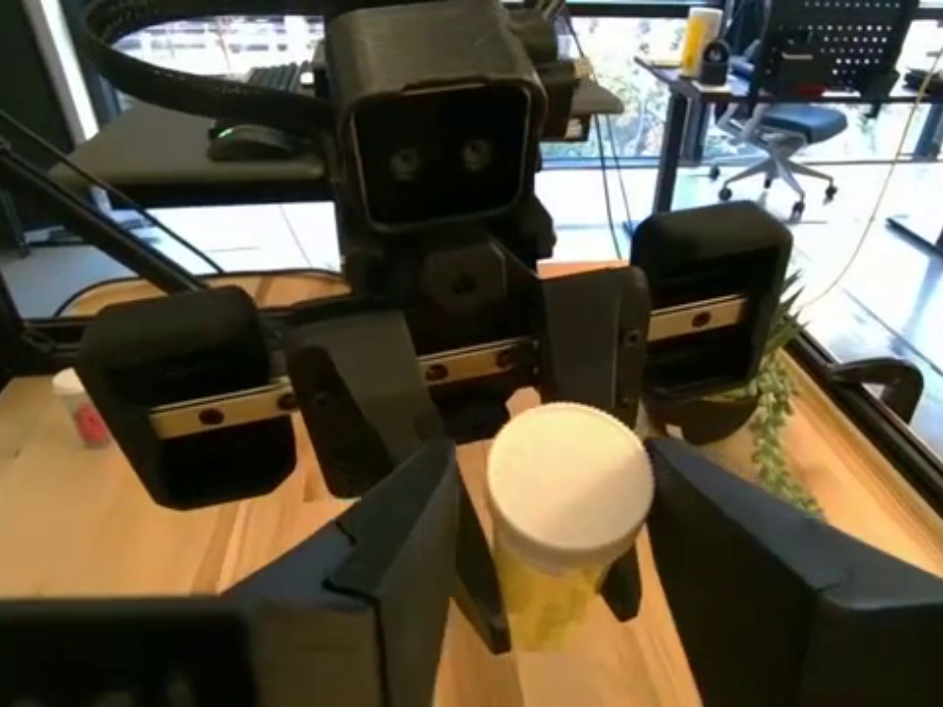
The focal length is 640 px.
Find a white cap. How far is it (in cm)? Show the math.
Pixel: (568, 460)
Edge pixels: (488, 487), (653, 487)
Size in the image = 653 − 488 = 165 px
Physical size ≈ 2.6 cm
Depth = focal length × physical size / size in the image = 640 × 2.6 / 165 = 10.1 cm
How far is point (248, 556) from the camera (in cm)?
41.3
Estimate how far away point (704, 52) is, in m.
2.172
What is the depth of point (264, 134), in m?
0.890
